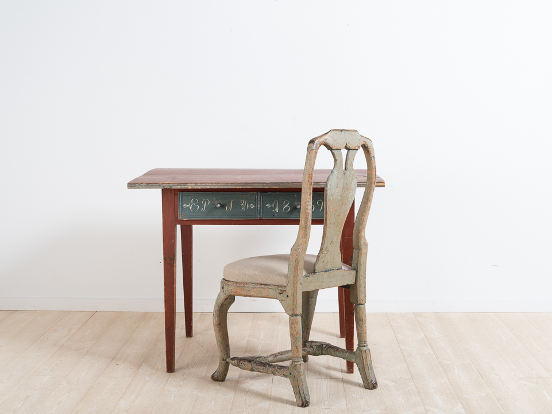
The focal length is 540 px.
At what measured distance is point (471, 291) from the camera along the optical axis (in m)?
3.23

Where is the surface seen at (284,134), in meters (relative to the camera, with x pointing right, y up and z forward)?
(0.05, 0.42, 3.13)

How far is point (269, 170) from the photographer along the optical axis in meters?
2.75

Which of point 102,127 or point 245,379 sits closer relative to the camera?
point 245,379

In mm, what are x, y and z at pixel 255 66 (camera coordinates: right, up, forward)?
(-120, 813, 3106)

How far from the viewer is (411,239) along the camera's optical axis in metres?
3.20

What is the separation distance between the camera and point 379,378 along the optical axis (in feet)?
7.51

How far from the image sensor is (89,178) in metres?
3.17

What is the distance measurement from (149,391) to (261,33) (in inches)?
79.2

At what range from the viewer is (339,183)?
6.41 feet

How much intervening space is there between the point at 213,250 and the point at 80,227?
81 centimetres

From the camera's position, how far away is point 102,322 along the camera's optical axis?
3.03m

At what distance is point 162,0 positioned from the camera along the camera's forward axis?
10.1 feet

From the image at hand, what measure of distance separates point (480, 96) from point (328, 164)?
37.5 inches

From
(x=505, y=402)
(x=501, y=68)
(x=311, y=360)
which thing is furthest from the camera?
(x=501, y=68)

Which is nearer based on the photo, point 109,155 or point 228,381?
point 228,381

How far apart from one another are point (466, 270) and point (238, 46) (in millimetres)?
1889

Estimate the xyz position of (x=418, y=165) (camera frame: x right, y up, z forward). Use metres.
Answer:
(0.83, 0.24, 3.14)

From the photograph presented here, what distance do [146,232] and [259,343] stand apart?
3.30 ft

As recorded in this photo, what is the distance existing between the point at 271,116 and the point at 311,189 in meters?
1.29

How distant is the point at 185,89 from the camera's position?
3124mm

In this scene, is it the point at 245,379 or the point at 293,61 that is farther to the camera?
the point at 293,61

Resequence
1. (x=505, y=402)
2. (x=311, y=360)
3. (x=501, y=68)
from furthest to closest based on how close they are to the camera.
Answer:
(x=501, y=68), (x=311, y=360), (x=505, y=402)
